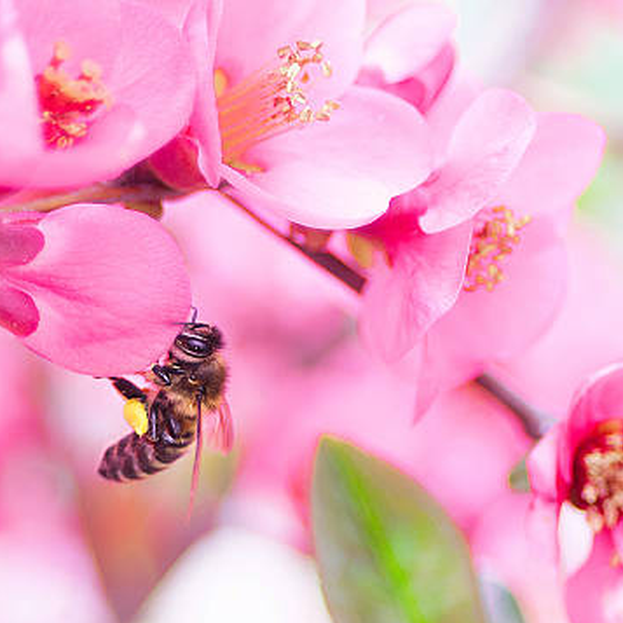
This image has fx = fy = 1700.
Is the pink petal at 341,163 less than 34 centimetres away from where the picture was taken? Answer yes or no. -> yes
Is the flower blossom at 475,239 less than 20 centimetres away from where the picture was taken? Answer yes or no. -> yes
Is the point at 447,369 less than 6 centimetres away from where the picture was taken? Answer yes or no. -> no
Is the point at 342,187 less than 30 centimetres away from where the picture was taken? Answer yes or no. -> yes
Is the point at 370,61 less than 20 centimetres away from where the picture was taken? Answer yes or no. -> yes
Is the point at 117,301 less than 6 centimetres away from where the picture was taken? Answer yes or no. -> no
